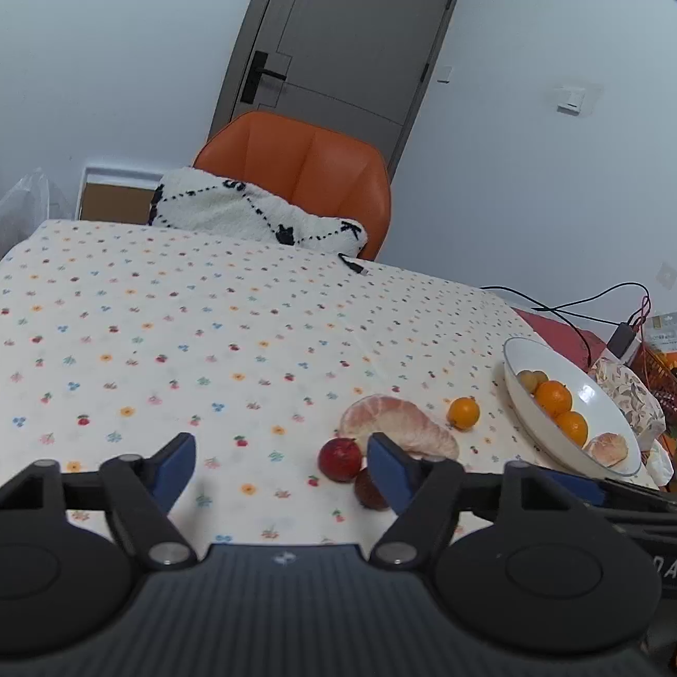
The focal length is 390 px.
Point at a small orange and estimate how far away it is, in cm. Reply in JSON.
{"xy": [465, 412], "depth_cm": 27.6}
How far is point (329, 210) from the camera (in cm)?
90.4
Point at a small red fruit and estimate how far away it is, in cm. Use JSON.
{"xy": [340, 459], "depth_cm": 20.5}
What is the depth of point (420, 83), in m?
1.443
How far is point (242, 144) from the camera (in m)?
0.837
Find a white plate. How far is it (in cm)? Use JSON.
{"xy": [523, 353], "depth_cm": 38.1}
